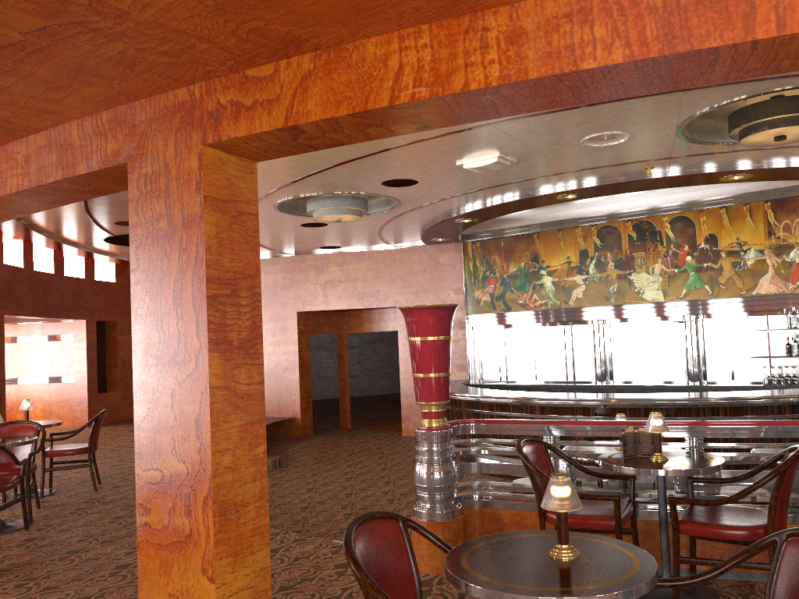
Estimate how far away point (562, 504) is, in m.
2.12
